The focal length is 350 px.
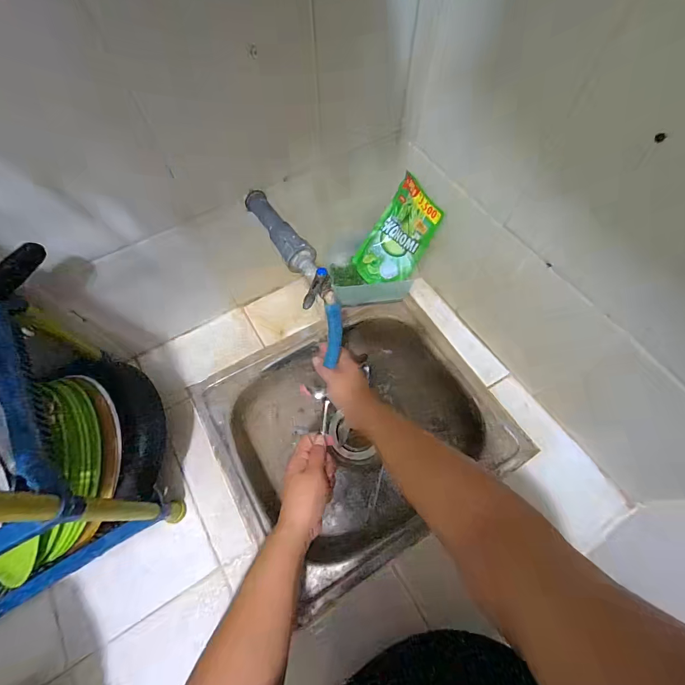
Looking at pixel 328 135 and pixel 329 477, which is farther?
pixel 328 135

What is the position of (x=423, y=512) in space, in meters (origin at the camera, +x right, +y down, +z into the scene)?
(0.090, 0.187, 0.380)

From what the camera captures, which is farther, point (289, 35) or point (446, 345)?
point (446, 345)

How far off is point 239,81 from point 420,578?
72.8cm

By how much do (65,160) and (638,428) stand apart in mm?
750

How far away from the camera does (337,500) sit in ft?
2.027

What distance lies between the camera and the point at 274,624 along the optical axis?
335 mm

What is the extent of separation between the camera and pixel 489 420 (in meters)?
0.574

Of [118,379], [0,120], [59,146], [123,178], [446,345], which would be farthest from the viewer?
[446,345]

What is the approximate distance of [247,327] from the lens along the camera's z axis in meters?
0.650

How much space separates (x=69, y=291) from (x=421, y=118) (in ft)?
1.772

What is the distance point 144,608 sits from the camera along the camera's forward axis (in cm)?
46.4

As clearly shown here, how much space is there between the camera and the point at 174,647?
44.4cm

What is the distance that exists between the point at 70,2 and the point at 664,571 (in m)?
1.205

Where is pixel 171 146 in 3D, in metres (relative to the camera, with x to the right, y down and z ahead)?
(-0.224, -0.256, 0.466)

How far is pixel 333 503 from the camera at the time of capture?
2.014 feet

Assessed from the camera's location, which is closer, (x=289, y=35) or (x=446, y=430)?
(x=289, y=35)

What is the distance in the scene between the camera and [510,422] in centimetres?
57.4

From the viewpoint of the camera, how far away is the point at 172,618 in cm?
46.1

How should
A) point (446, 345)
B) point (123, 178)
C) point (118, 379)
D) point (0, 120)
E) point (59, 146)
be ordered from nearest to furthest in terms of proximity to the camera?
point (0, 120) < point (59, 146) < point (123, 178) < point (118, 379) < point (446, 345)

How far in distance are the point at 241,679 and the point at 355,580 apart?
0.220 metres

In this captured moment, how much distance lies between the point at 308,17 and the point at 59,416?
0.594 m

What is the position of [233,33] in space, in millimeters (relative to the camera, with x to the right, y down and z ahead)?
(-139, -398, 457)
